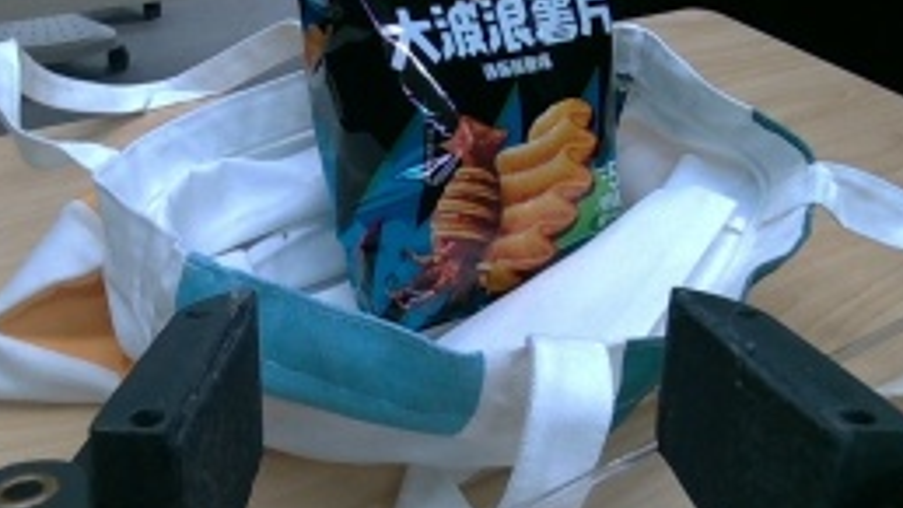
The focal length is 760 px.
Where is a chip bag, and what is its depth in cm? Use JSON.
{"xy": [456, 15], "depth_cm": 29.1}
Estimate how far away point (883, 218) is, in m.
0.304
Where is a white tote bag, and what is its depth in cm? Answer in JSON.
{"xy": [509, 390], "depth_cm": 21.4}
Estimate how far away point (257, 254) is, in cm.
35.5
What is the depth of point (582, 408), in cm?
20.3
